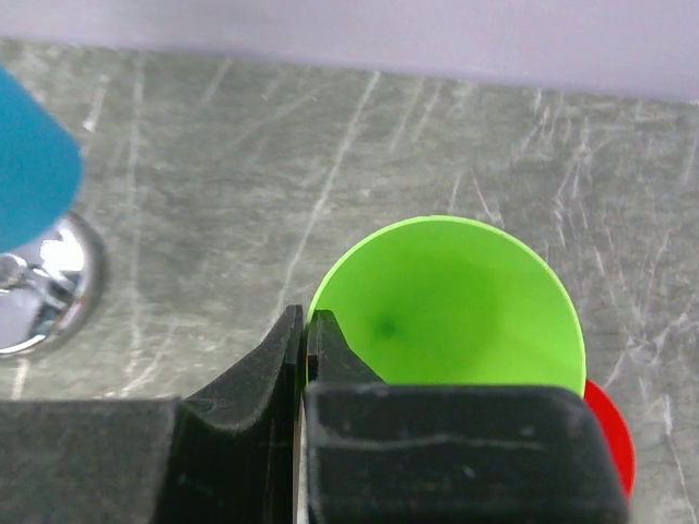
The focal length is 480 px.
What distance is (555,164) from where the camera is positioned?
1.491 feet

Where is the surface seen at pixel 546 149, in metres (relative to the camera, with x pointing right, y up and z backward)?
(0.188, 0.108, -0.459)

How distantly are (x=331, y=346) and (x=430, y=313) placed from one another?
84 millimetres

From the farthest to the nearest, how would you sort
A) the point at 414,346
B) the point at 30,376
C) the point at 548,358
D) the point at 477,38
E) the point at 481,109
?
the point at 481,109
the point at 477,38
the point at 30,376
the point at 414,346
the point at 548,358

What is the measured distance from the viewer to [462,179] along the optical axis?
1.468 feet

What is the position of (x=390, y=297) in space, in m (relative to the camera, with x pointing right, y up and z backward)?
(0.015, -0.013, -0.178)

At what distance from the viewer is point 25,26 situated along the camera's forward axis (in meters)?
0.46

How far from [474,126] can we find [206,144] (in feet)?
0.85

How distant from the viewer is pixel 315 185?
0.44m

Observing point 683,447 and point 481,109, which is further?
point 481,109

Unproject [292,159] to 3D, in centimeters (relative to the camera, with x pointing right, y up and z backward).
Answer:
(-5.5, 9.7, -44.7)

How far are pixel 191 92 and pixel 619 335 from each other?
17.93 inches

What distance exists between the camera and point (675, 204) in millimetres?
447

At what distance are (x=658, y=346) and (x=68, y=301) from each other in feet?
1.65

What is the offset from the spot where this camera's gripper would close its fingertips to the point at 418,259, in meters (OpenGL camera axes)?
(0.036, 0.019, -0.015)

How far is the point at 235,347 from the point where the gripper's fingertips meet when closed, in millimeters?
270

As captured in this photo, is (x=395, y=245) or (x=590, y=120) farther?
(x=590, y=120)

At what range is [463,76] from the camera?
475 millimetres

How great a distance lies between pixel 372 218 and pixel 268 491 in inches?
15.16

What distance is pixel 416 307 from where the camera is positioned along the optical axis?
0.18 meters

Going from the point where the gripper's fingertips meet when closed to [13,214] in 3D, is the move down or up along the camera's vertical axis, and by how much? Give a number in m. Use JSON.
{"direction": "up", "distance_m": 0.040}

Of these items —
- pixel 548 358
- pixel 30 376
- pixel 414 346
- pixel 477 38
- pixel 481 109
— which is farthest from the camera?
pixel 481 109

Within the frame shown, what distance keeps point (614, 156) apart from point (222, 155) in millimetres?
374

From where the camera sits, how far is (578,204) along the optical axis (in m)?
0.44

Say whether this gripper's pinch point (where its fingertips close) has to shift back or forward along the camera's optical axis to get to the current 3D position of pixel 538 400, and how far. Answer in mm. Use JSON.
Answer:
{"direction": "back", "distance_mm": 115}

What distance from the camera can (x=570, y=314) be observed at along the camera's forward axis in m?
0.14

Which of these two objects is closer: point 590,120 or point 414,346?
point 414,346
